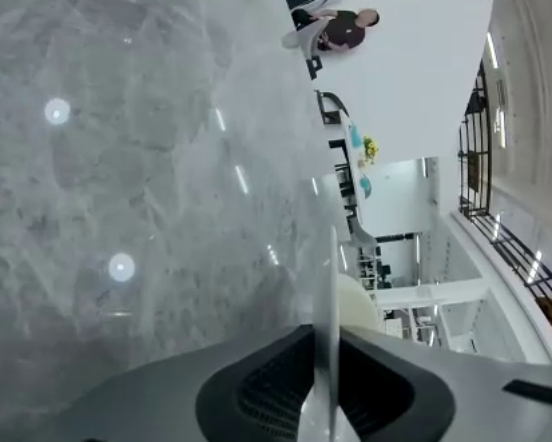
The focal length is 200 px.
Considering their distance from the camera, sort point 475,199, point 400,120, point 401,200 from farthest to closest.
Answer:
point 401,200, point 475,199, point 400,120

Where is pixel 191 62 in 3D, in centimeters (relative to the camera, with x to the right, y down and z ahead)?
(-6.3, -10.9, 11.9)

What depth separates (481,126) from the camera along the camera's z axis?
2.761 m

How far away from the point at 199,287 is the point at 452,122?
3.354 metres

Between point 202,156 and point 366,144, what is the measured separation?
151.5 cm

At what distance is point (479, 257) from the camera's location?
221.4 cm

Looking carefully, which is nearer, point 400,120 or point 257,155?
point 257,155

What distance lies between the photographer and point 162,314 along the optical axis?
86 mm

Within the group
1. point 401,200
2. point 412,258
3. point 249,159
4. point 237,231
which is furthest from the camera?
point 412,258

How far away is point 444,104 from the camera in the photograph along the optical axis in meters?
1.913

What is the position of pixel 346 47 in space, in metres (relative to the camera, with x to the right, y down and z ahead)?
(0.752, -2.122, 1.901)

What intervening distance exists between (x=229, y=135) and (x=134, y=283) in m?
0.119

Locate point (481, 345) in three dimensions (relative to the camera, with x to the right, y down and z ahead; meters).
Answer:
(3.382, 2.176, 1.976)

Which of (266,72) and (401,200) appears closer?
(266,72)

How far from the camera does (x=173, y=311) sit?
92 mm

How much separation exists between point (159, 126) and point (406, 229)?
6.198 metres

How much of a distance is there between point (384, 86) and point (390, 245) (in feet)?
15.711

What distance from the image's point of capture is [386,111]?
7.458 feet

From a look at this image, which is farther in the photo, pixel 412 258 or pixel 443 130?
pixel 412 258

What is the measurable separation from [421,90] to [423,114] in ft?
1.090

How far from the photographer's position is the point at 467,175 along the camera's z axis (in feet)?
10.876

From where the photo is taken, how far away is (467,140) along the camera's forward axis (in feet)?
10.092

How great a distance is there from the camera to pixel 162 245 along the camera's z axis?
0.311 feet
